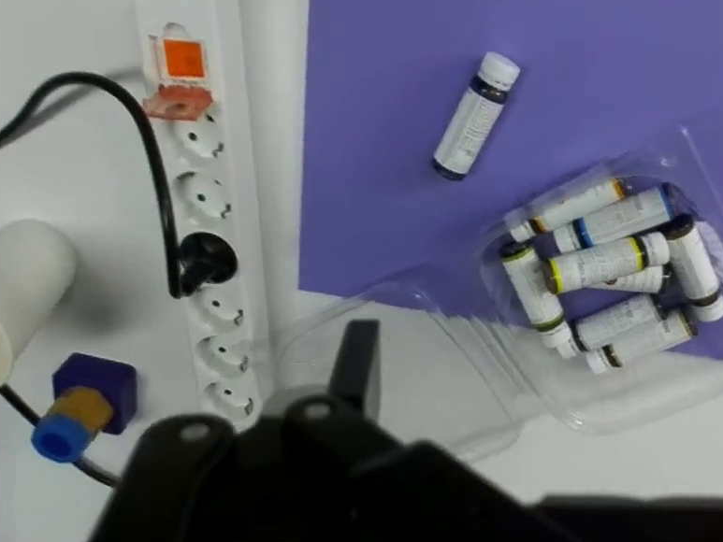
### In this picture, how far from the camera is the spot at pixel (384, 229) (mm)?
~485 mm

### In this picture, how far from the camera is the spot at pixel (503, 19) (mm)?
~399 mm

### In this picture, how far from the camera is the spot at pixel (225, 26) (mm)?
~408 mm

